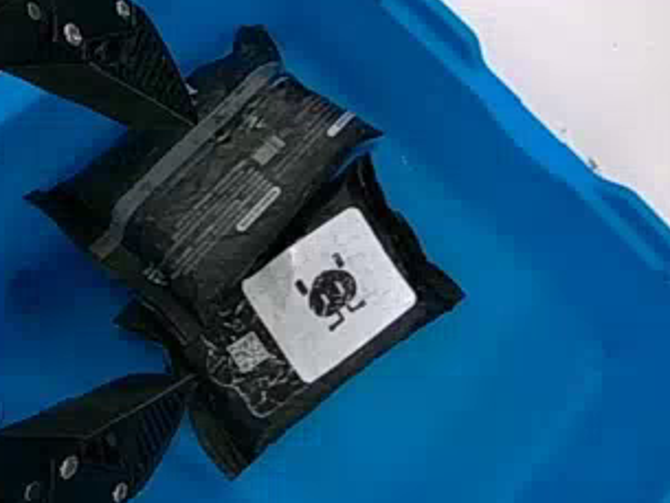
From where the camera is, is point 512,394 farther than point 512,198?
Yes

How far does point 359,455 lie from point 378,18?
0.207 metres

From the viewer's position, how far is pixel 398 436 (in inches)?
9.72

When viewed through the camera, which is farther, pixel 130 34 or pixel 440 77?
pixel 440 77

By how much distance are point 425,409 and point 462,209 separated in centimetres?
10.9

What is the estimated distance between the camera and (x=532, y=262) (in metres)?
0.253

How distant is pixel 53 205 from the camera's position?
0.202m

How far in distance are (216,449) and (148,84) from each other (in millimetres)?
155

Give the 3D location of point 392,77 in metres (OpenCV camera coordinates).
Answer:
(0.027, -0.081, 0.218)

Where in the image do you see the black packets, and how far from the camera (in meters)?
[229, 196], 0.196 meters

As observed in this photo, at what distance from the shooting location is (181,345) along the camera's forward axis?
206 mm

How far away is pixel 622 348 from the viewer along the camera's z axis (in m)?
0.253

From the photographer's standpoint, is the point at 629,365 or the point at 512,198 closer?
the point at 512,198

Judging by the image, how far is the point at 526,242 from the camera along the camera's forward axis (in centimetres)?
24.6

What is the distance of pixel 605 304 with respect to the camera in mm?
241

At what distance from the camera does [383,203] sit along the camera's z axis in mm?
229

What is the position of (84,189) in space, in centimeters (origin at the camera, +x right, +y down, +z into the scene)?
(-10.3, -2.5, 20.2)

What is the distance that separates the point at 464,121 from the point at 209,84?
0.370ft
